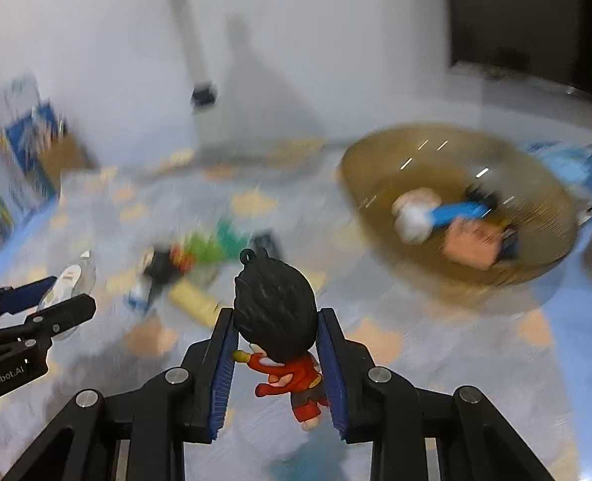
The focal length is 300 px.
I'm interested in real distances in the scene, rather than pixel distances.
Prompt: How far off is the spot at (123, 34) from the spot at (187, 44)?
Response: Estimated: 17.7cm.

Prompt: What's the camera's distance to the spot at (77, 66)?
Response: The spot at (77, 66) sits about 41.9cm away.

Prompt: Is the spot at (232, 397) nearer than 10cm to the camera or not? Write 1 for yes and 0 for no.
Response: 0

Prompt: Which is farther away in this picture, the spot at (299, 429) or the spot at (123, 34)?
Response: The more distant is the spot at (123, 34).

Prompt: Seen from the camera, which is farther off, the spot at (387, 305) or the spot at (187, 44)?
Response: I think the spot at (187, 44).

